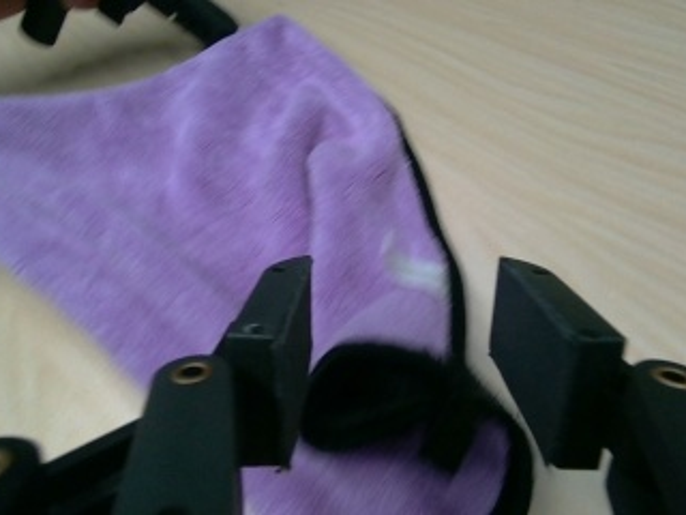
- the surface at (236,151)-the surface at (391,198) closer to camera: surface at (391,198)
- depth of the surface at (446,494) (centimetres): 14.6
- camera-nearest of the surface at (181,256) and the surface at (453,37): surface at (181,256)
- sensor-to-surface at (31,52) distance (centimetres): 40.8
